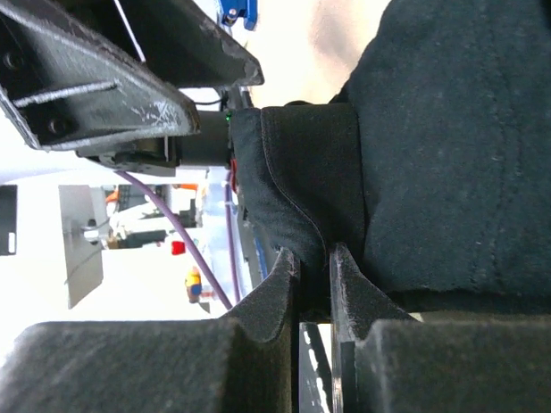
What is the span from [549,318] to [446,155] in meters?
0.045

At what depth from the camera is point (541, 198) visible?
6.6 cm

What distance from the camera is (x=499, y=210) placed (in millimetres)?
77

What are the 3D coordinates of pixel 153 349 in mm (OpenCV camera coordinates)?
(-10, 12, 34)

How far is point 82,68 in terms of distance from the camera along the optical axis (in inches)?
6.48

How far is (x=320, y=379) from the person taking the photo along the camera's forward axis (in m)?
0.230

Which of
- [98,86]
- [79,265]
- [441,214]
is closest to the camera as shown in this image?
[441,214]

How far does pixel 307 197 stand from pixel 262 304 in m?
0.065

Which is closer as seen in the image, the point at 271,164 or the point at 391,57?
the point at 391,57

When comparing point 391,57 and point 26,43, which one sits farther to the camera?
point 26,43

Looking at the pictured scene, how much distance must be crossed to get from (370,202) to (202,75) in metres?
0.122

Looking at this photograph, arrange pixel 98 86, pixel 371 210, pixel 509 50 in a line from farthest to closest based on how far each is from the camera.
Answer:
pixel 98 86, pixel 371 210, pixel 509 50

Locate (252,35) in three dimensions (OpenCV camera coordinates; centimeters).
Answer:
(-2.3, -17.5, 40.3)

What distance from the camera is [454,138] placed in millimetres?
92

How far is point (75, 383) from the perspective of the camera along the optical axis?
3.3 cm

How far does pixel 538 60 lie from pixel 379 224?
7.0 centimetres

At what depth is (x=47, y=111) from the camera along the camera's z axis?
0.616 feet

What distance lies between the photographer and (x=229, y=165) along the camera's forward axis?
44.8 centimetres

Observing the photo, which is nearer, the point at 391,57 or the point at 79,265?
the point at 391,57

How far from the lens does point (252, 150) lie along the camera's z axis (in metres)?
0.154

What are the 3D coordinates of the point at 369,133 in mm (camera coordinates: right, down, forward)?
(36, -28, 144)

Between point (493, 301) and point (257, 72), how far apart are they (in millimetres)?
152

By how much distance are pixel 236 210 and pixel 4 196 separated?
1191mm
